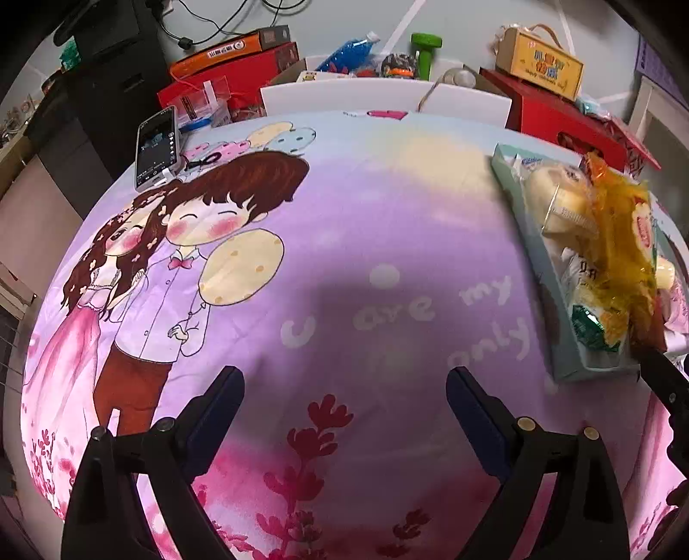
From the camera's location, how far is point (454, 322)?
0.148 metres

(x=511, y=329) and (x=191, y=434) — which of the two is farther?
(x=511, y=329)

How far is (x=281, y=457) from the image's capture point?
0.118m

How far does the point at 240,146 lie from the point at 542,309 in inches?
13.92

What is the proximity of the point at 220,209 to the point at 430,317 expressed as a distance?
19.5 cm

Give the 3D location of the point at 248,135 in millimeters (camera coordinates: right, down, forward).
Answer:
(-126, -215, 289)

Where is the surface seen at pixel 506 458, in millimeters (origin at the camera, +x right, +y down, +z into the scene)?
(48, 48, 56)

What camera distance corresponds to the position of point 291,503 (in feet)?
0.343

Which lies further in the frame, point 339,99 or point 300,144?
point 339,99

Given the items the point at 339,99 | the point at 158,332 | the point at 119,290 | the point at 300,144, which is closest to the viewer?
the point at 158,332

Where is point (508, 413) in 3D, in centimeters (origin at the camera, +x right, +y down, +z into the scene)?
(5.5, 3.9, 7.0)

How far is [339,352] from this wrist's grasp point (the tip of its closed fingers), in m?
0.015

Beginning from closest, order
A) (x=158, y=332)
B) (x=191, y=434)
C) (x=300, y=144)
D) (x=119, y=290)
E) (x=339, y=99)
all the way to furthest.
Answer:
(x=191, y=434) < (x=158, y=332) < (x=119, y=290) < (x=300, y=144) < (x=339, y=99)

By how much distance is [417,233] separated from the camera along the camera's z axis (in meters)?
0.182

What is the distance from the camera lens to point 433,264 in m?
0.169

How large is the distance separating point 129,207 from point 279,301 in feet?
0.900

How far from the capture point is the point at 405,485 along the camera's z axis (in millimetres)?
107

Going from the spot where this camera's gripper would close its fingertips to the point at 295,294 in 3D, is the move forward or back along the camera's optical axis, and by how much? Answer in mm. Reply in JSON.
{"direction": "forward", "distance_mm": 34}

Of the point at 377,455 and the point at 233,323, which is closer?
the point at 377,455

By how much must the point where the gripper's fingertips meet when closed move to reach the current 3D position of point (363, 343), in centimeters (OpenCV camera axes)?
(1.2, -0.9, 1.6)

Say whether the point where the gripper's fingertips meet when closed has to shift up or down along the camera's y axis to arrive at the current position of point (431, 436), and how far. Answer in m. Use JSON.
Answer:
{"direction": "down", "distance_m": 0.038}

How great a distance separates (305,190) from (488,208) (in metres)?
0.159

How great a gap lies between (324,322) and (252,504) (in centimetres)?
11.5

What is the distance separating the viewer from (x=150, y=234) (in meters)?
0.205

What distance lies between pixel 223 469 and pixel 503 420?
0.457 ft

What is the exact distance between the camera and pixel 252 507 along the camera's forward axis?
0.336 ft

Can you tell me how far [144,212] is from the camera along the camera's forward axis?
0.751ft
